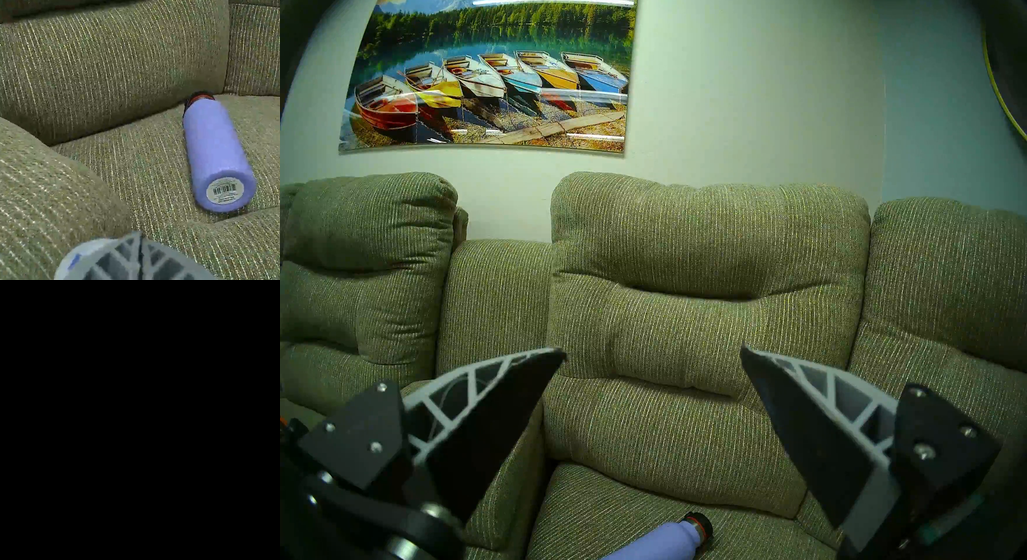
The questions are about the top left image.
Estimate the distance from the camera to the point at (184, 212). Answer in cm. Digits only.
36.4
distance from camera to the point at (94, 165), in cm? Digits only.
44.7
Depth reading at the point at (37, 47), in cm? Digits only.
45.4
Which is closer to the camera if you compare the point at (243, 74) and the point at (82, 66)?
point at (82, 66)
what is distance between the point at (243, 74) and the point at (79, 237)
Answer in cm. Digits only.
60.1
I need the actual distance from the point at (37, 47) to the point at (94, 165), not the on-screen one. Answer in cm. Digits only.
20.0
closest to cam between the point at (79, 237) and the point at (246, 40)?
point at (79, 237)
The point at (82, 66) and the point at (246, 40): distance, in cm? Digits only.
38.5
